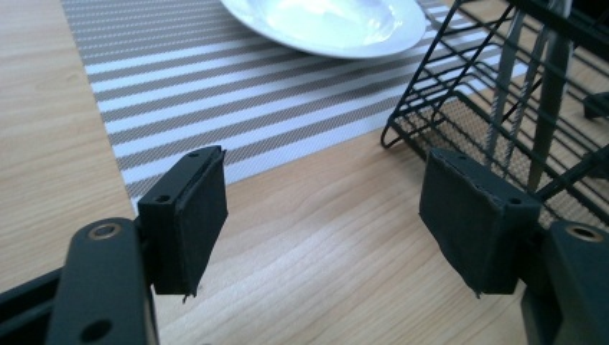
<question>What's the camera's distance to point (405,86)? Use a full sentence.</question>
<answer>The z-distance from the camera to point (405,86) is 11.8 inches.</answer>
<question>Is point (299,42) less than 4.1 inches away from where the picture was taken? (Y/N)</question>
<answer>N</answer>
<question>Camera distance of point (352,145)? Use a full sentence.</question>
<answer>Along the camera's viewing axis, point (352,145) is 9.5 inches out.</answer>
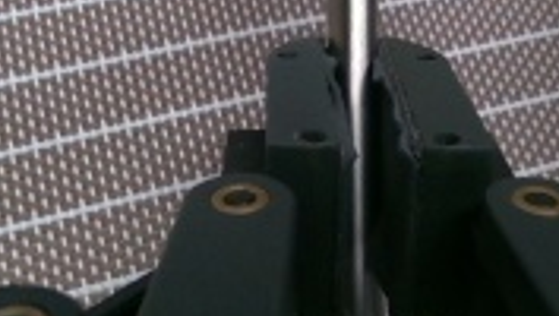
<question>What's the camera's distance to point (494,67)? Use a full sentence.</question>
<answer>The z-distance from the camera to point (494,67) is 5.1 inches.</answer>
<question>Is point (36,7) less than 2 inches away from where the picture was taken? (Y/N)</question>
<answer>N</answer>
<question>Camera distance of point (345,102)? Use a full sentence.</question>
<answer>Along the camera's viewing axis, point (345,102) is 3.9 inches out.</answer>
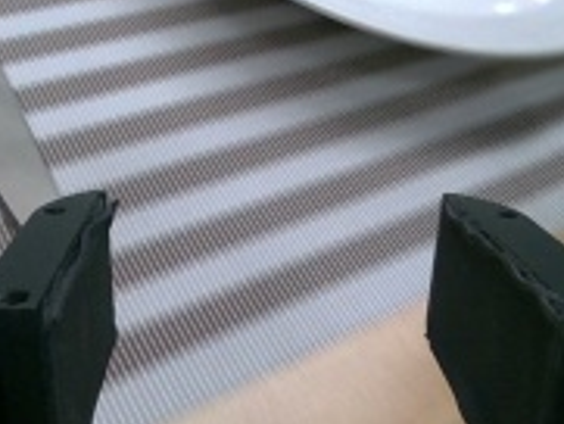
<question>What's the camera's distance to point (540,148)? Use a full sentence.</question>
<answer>The z-distance from the camera to point (540,148) is 9.9 inches.</answer>
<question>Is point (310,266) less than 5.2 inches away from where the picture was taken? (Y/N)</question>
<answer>N</answer>
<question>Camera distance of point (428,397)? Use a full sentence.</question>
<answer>Along the camera's viewing axis, point (428,397) is 7.1 inches out.</answer>
